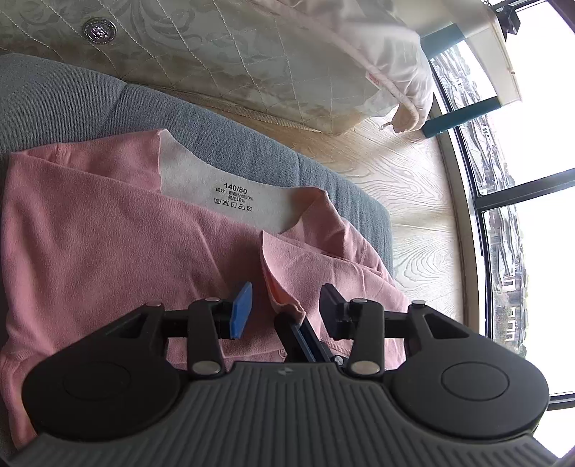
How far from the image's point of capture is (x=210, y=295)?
7.69 inches

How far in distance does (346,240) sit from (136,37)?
34.2cm

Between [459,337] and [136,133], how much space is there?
0.235m

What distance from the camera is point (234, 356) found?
197 millimetres

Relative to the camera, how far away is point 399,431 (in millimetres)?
39

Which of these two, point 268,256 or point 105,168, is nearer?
point 105,168

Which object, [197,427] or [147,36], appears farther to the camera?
[147,36]

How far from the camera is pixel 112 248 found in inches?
6.15

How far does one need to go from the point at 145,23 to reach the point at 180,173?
0.650 ft

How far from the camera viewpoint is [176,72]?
0.981ft

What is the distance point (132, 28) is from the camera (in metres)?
0.202

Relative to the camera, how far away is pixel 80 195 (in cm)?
14.3

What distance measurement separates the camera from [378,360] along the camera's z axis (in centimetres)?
6.3

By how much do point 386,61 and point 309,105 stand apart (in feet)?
0.586

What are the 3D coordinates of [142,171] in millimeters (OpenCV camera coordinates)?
(-109, -41, 176)

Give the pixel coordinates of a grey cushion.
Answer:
(71, 97)

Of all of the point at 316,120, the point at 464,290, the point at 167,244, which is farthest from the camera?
the point at 464,290

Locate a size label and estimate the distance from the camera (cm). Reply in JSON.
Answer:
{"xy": [234, 197], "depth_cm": 23.1}

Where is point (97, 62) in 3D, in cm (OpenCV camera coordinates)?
(-25.1, -21.6, 23.3)

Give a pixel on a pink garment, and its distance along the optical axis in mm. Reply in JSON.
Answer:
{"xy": [108, 232], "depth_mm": 156}
